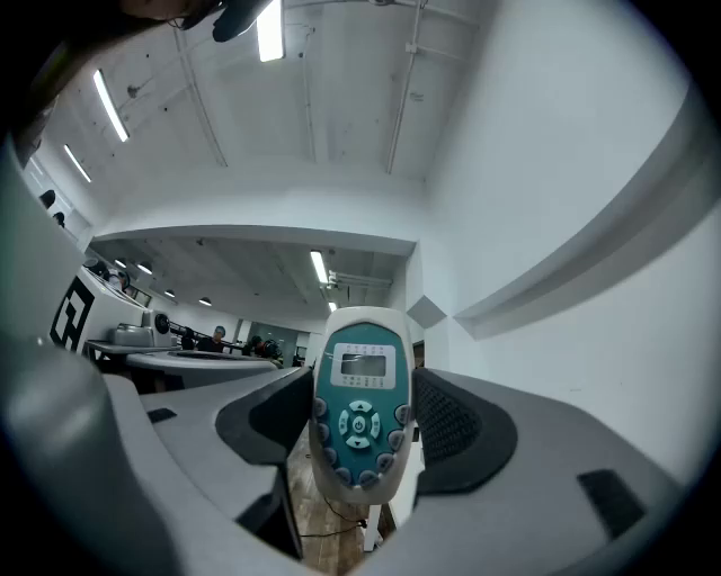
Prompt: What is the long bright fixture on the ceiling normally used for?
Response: Lighting the room

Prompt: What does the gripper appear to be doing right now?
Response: Holding a handheld remote

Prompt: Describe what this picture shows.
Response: A gripper holds a teal and white handheld controller with a small screen and buttons, in a large white room with ceiling lights and people and equipment in the background.

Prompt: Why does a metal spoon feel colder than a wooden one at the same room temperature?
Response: Metal conducts heat away from your hand faster than wood does.

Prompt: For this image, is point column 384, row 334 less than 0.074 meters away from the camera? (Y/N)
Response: N.

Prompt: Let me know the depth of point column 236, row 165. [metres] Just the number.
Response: 1.79

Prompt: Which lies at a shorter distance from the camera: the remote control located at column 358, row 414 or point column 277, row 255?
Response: remote control located at column 358, row 414

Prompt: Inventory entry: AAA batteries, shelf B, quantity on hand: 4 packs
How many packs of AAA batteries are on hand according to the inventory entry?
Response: 4 packs

